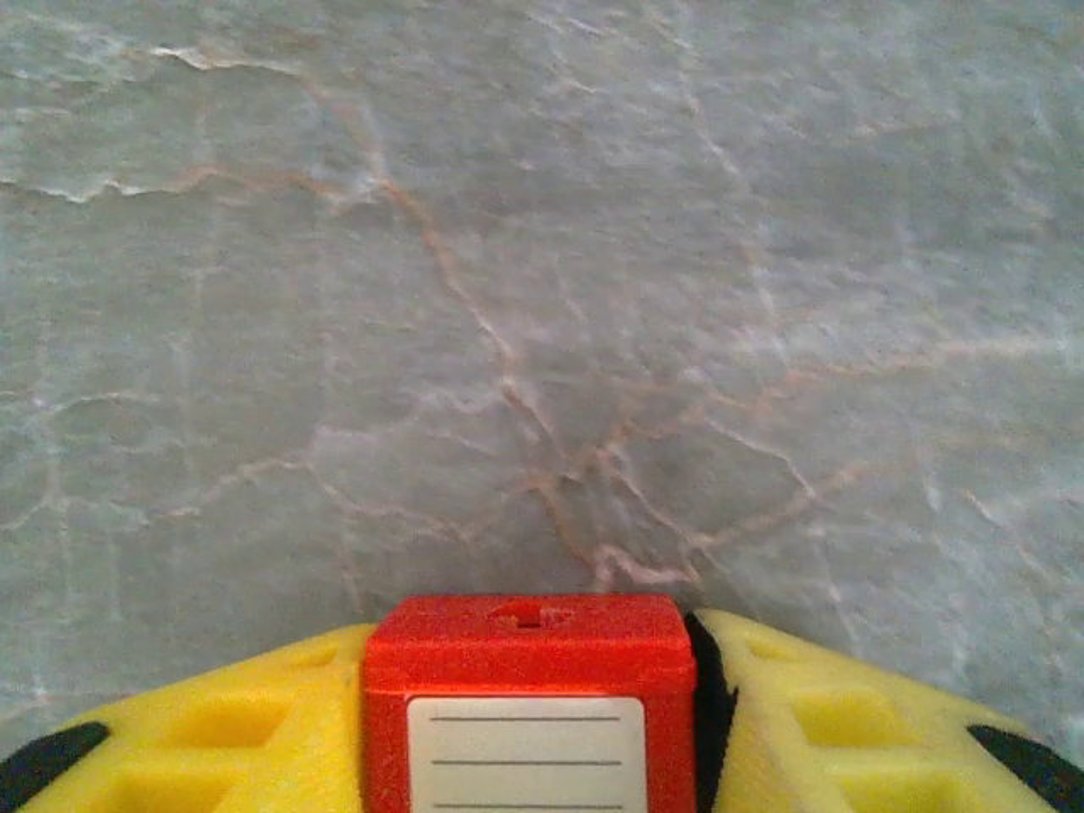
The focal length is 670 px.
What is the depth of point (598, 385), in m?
0.095
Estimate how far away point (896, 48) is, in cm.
9.3
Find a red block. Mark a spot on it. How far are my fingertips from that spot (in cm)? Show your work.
Where the fingertips would meet: pixel (542, 654), depth ≈ 9.4 cm
Red block: pixel (539, 702), depth ≈ 7.6 cm
Forward = object depth − fingertip depth = 7.6 − 9.4 = -1.8 cm
Right of the fingertips ≈ -0.1 cm
Down from the fingertips ≈ -0.1 cm
Straight-line distance = √(forward² + right² + down²) = √((-1.8)² + (-0.1)² + (-0.1)²) = 1.8 cm
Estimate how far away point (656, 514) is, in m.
0.094
